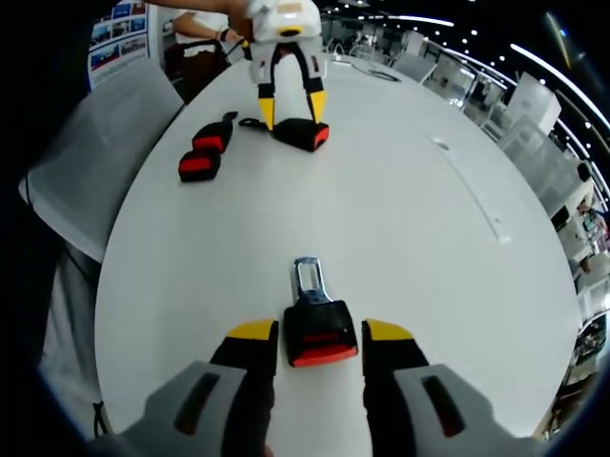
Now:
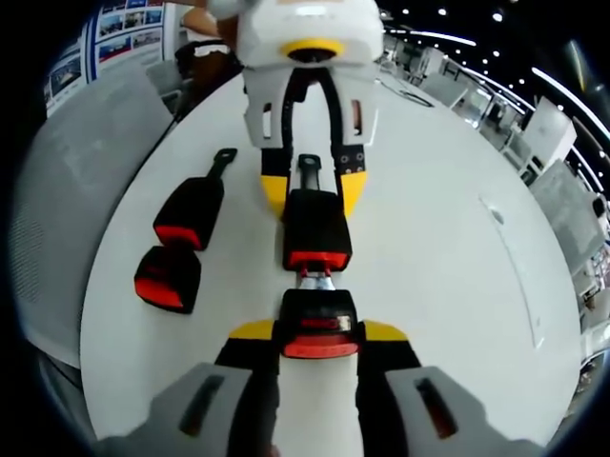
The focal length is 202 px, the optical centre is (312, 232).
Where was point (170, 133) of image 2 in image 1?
[182, 111]
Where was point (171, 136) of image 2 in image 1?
[184, 112]
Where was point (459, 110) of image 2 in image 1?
[443, 91]
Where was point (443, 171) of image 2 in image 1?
[390, 117]
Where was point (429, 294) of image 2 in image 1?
[367, 169]
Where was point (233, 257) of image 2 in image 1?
[241, 154]
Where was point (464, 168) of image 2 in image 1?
[414, 118]
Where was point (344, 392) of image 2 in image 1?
[309, 211]
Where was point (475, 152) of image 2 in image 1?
[432, 111]
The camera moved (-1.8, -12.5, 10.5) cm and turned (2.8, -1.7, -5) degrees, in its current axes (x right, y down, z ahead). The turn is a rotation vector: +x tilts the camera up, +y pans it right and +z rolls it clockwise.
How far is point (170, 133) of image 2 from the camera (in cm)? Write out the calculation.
Match in image 1: (182, 111)
Lens distortion: too large to triangulate
Estimated depth ~ 27.1 cm
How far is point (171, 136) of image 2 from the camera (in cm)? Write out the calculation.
Match in image 1: (184, 112)
Lens distortion: too large to triangulate
Estimated depth ~ 26.4 cm
